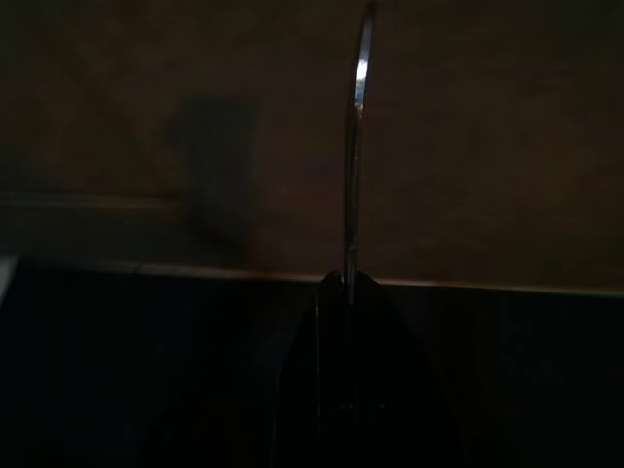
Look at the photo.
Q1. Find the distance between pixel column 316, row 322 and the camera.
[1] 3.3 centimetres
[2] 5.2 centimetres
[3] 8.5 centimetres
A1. 3

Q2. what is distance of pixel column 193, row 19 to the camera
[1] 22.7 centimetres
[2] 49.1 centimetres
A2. 1

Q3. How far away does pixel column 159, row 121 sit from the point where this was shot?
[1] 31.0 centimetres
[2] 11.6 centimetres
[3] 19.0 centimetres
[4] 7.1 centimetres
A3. 1

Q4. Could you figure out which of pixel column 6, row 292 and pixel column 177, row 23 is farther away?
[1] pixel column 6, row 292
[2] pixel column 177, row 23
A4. 1

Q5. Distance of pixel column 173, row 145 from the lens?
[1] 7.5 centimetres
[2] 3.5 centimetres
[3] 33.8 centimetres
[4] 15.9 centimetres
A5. 3

